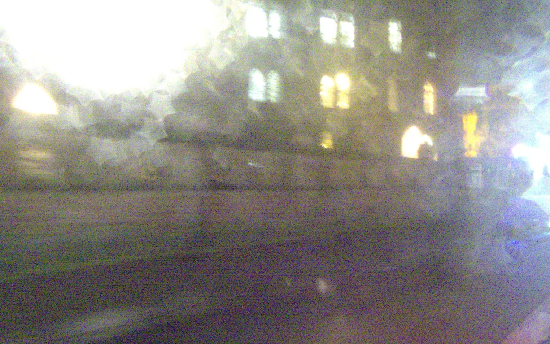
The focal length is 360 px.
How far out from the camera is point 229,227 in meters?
7.34

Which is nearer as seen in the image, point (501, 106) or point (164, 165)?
point (164, 165)

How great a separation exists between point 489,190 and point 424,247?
2258 centimetres

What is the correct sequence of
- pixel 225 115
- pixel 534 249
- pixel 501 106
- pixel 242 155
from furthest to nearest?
pixel 501 106 > pixel 225 115 > pixel 534 249 > pixel 242 155

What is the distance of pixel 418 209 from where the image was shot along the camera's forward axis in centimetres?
1357

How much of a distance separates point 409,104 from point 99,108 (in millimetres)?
19993

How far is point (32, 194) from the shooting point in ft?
15.8

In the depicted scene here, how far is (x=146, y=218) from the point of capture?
6.06 m

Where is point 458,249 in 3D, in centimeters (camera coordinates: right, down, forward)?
(437, 180, 899)

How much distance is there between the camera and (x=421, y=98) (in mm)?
26244

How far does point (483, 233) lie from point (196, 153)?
8.96 metres

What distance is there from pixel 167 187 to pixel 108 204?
1.07m

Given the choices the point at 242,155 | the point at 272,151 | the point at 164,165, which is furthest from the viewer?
the point at 272,151

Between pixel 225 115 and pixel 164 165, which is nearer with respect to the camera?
pixel 164 165

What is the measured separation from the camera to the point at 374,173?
1159 centimetres

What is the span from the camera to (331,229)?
9.78m

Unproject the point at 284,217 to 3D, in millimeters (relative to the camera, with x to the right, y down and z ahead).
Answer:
(206, 1043, 8549)

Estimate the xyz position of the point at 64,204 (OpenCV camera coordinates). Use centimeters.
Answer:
(-316, 47, 511)

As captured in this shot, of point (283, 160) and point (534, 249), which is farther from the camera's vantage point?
point (534, 249)

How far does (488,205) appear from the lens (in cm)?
2509

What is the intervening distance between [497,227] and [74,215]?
12746 millimetres

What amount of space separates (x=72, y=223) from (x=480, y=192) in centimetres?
2848

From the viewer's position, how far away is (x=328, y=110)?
23964 mm
